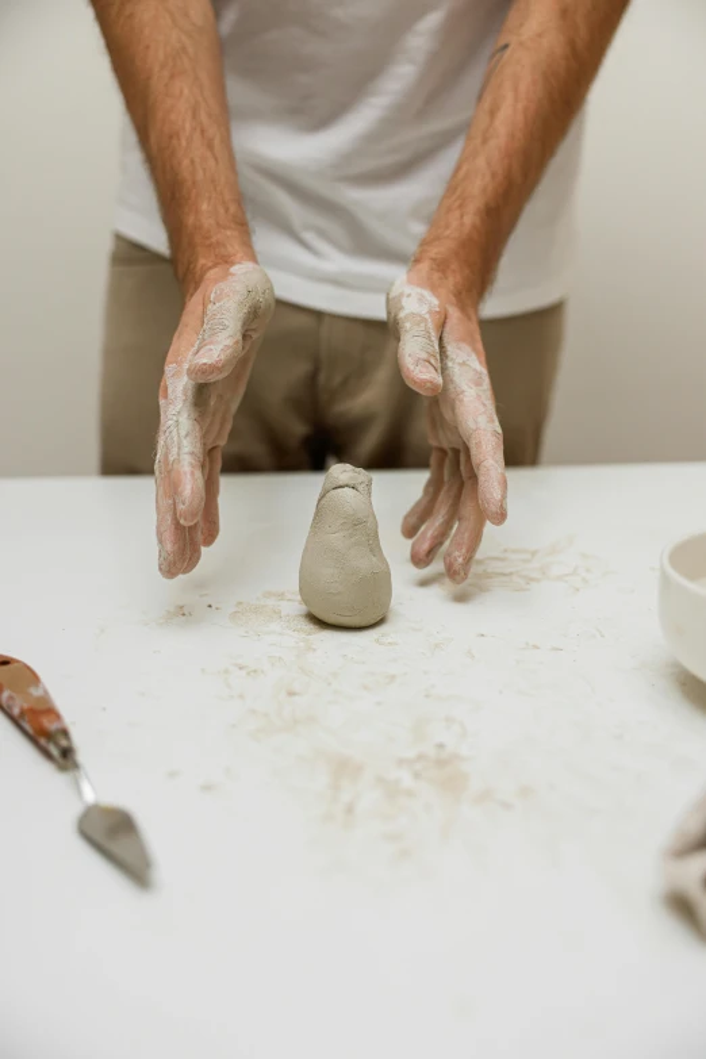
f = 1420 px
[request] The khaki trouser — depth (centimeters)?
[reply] 112cm
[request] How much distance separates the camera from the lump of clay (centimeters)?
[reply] 79cm
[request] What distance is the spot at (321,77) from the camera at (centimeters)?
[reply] 105cm
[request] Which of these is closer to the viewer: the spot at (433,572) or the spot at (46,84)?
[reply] the spot at (433,572)
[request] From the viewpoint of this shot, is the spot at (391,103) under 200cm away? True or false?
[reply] true
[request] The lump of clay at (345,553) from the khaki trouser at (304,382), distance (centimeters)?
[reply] 35cm
